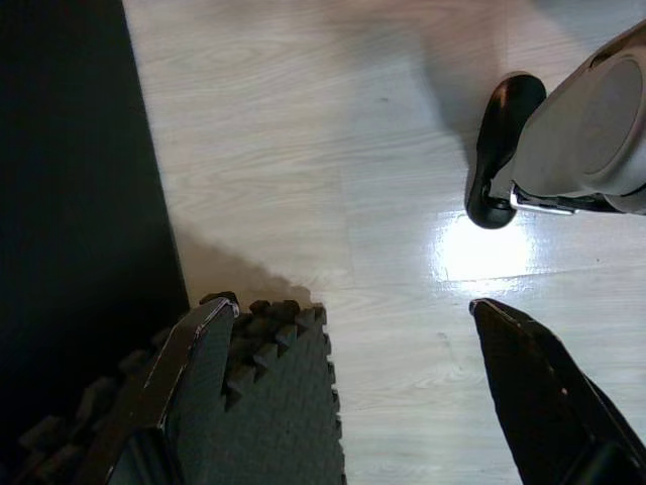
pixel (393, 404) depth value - 665 mm
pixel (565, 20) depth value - 475 mm
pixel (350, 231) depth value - 591 mm
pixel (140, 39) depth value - 555 mm
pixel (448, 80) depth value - 512 mm
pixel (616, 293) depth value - 556 mm
